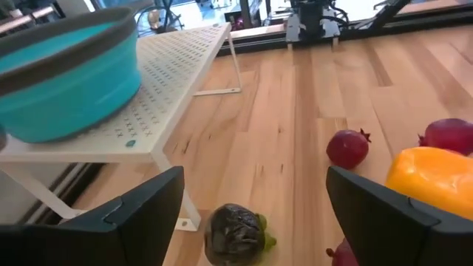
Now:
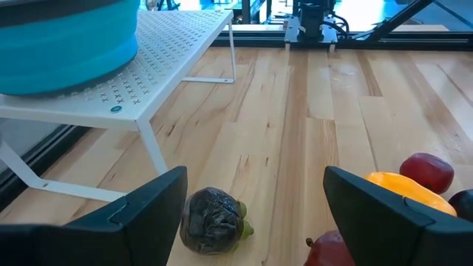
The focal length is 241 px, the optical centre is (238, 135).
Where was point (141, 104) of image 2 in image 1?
[153, 135]
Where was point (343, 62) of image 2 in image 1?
[348, 54]
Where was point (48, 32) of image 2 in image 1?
[62, 84]
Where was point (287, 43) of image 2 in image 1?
[289, 44]
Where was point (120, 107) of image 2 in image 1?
[134, 141]
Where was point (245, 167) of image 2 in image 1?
[261, 177]
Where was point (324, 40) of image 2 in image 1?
[326, 34]
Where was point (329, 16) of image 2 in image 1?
[329, 8]
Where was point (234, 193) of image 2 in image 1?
[253, 205]
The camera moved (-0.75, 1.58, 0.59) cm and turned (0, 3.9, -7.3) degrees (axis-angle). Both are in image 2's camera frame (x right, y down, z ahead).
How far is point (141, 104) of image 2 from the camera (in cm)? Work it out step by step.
Same point in image 1: (153, 135)
Lens distortion: small
With the camera's turn undone = (153, 135) rotated by (0, -3.9, 7.3) degrees = (135, 123)
Disparity in y = 123 - 104 = 19 px
Pixels from centre = 123 - 135 = -12 px
Depth = (focal length * move down - pixels from centre * move ahead) / disparity = (241 * 1.58 - (-12) * 0.59) / 19 = (380.78 - (-7.08)) / 19 = 387.86 / 19 = 20.4 cm
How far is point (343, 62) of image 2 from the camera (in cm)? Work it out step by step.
Same point in image 1: (348, 54)
Lens distortion: small
With the camera's turn undone = (348, 54) rotated by (0, -3.9, 7.3) degrees = (338, 70)
Disparity in y = 70 - 62 = 8 px, too small to triangulate
Estimated depth: about 53.5 cm
